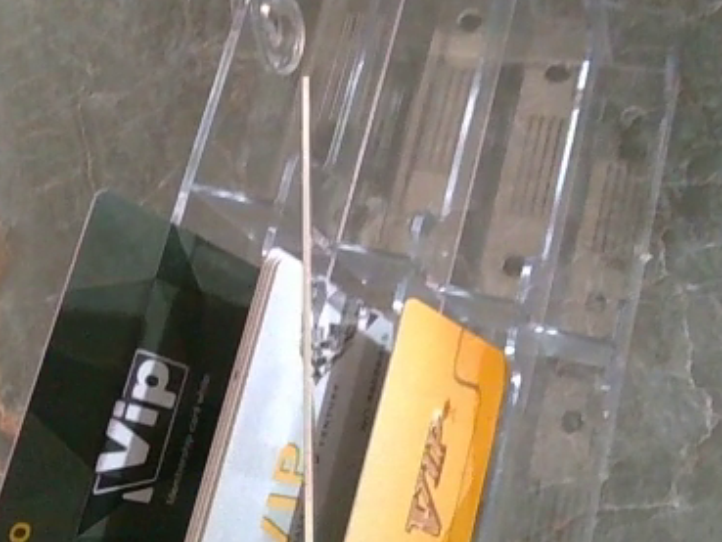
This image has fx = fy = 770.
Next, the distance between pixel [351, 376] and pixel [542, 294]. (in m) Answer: Around 0.092 m
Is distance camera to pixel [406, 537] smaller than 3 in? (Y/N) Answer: N
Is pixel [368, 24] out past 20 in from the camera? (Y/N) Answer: N
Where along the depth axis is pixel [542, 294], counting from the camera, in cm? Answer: Around 24.2 cm
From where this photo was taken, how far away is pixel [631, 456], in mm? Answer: Around 223 mm
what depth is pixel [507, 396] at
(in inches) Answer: Around 9.2 in
